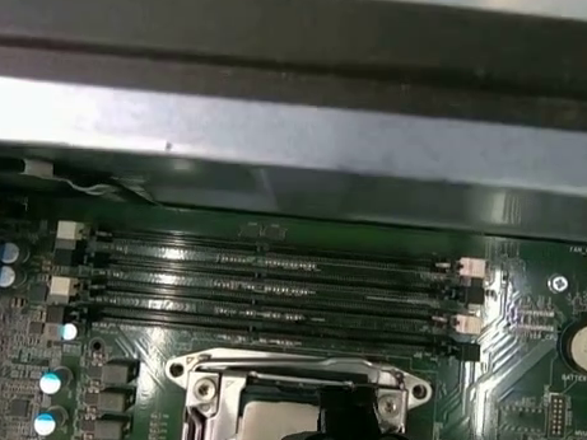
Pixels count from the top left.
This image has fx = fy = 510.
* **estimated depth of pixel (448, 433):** 19.2 cm.
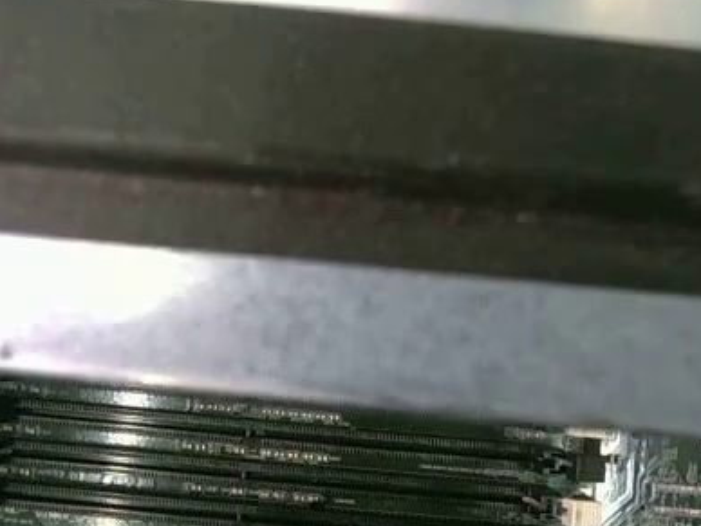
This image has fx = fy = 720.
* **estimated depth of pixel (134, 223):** 3.4 cm.
